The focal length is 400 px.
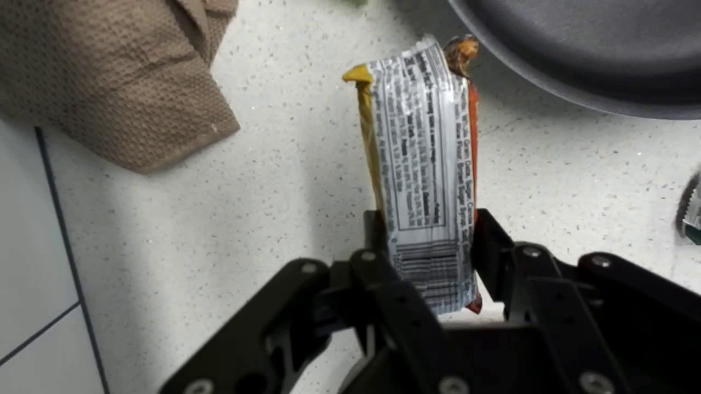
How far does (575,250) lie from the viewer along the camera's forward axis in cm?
28.4

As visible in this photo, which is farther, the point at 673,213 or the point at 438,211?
the point at 673,213

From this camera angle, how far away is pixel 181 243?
0.33 m

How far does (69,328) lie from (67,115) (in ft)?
0.63

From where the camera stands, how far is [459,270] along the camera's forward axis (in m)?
0.16

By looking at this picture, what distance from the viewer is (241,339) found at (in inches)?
3.55

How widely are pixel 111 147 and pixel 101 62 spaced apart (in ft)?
0.20

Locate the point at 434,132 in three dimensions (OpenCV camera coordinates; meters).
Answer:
(0.028, -0.021, 0.142)

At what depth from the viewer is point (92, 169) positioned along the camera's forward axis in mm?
313

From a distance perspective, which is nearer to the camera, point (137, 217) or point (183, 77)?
point (183, 77)

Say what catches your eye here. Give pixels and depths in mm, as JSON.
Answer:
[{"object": "wrapped bar", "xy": [424, 153], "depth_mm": 145}]

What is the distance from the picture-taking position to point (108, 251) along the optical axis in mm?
337

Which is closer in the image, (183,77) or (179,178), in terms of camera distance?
(183,77)

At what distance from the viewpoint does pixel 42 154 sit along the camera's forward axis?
31.4cm

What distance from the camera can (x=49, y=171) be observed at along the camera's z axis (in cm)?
31.8

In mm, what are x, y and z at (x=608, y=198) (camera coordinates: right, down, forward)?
(172, 4, 270)

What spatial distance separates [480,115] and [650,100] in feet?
0.30
